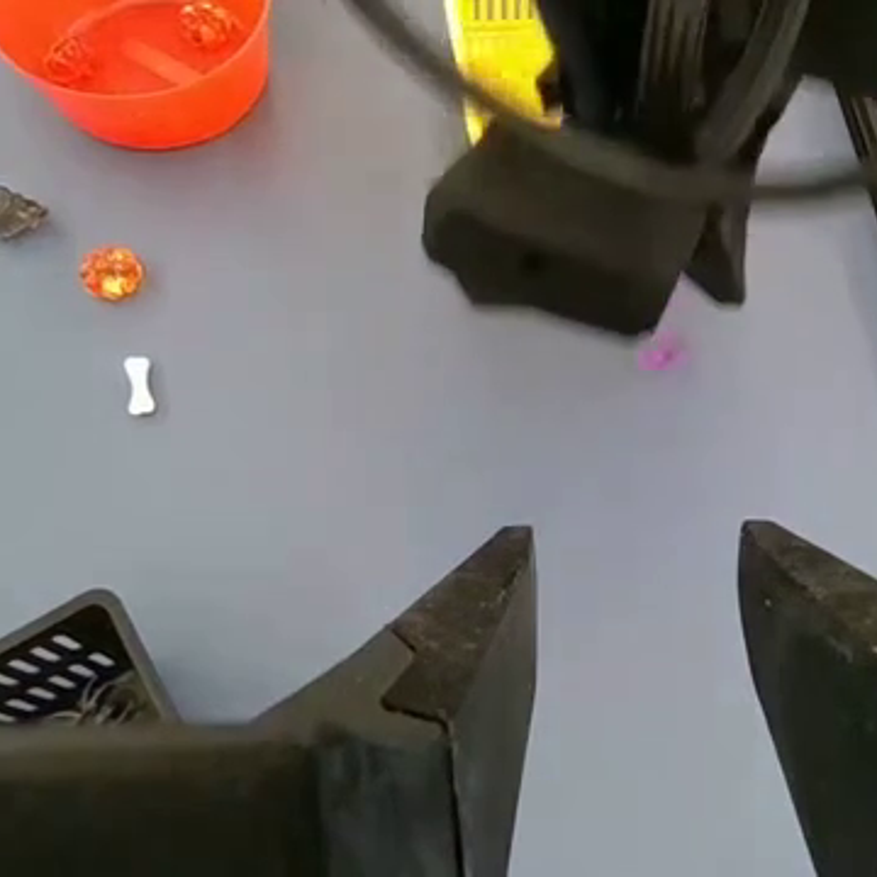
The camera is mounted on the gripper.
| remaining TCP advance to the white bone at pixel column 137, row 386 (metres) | 0.215 |
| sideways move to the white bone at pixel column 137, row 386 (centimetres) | left: 18.1 |
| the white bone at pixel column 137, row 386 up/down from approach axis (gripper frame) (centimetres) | down: 3.9 |
